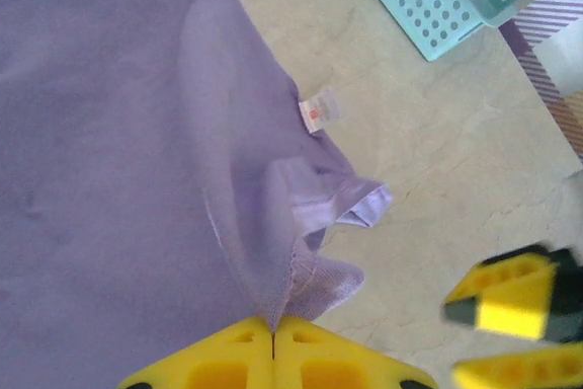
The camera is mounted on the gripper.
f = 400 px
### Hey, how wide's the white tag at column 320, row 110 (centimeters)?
Around 3.1 cm

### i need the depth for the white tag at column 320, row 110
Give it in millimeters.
Around 384 mm

